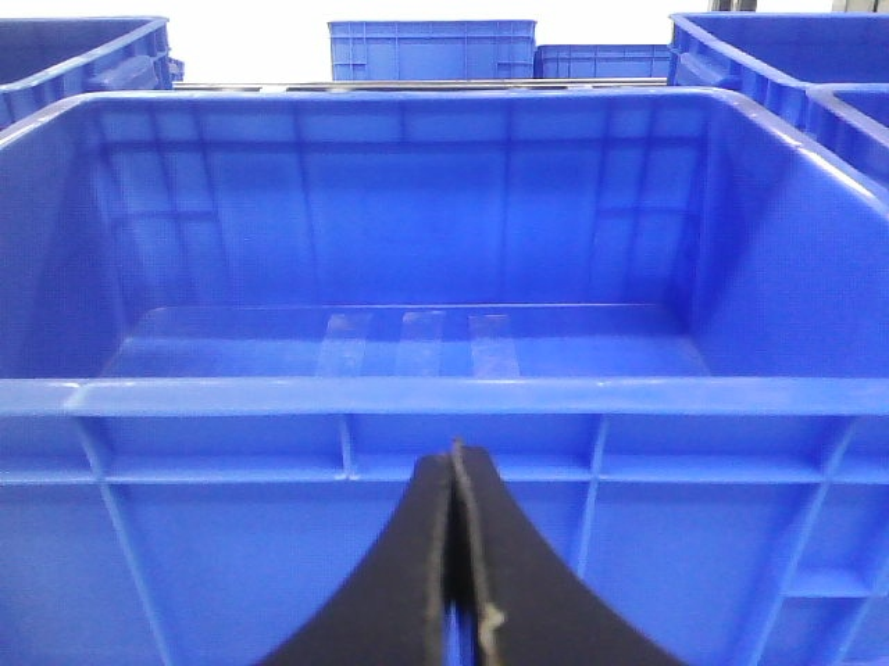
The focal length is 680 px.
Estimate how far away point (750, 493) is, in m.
0.195
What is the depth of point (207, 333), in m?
0.489
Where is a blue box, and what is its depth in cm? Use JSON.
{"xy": [368, 49], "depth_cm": 139.1}
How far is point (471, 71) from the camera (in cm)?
140.6
